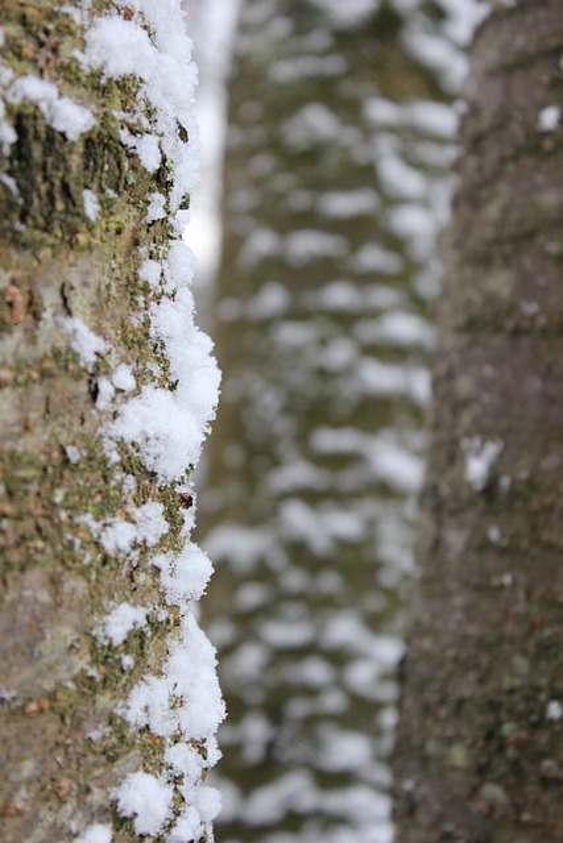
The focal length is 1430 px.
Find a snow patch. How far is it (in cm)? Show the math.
Location: (480, 460)
Edge pixels: (475, 490), (483, 440)
Apparent size = √((483 - 475)² + (490 - 440)²) = 51 px
Physical size ≈ 2.4 cm
Distance = focal length · physical size / apparent size = 1430 · 2.4 / 51 = 67.3 cm
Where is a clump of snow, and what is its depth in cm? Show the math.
Location: (183, 574)
Edge pixels: (170, 603), (197, 545)
Apparent size = √((197 - 170)² + (603 - 545)²) = 64 px
Physical size ≈ 2.1 cm
Distance = focal length · physical size / apparent size = 1430 · 2.1 / 64 = 46.9 cm
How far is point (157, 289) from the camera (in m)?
0.46
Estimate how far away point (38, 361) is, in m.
0.43
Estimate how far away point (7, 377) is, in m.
0.42
